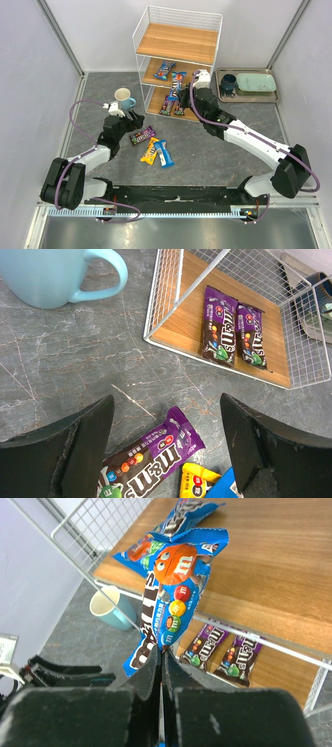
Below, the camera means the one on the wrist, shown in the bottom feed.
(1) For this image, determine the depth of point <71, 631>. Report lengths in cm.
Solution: 61.6 cm
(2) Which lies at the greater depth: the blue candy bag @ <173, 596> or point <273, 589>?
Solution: point <273, 589>
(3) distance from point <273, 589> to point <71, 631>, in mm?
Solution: 589 mm
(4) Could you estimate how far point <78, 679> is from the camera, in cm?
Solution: 30.3 cm
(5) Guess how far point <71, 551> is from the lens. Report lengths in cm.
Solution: 74.9 cm
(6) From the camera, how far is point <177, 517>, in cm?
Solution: 22.0 cm
